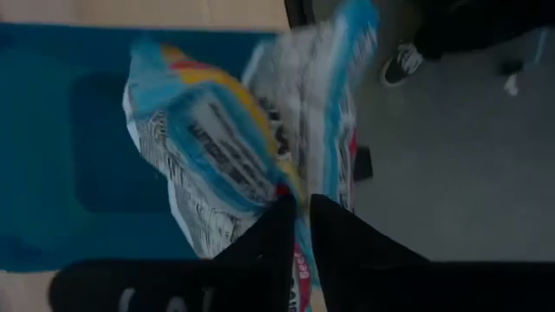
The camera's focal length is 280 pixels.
Would you say pixel 120,178 sits under 300mm away from the camera? Yes.
What's the distance to pixel 432,142 from the camera position (mm)? A rough figure will do. 1115mm.
the depth at pixel 525,252 (mm)? A rough figure will do. 1243mm.
Which of pixel 474,139 and pixel 109,129 is the camera farther from? Pixel 474,139.
Estimate how far from the lens pixel 536,120 is. (in mm) A rough figure will do. 1177mm.
Checking: how far is pixel 288,128 from my camera right now (mm)? A rough figure will do. 118mm.
Measure pixel 120,178 to pixel 536,120, straight line. (in mm) A rough figure will do. 1557mm.
Any idea how far pixel 525,252 is from pixel 474,139 (mm)? A rough figure will do. 592mm.
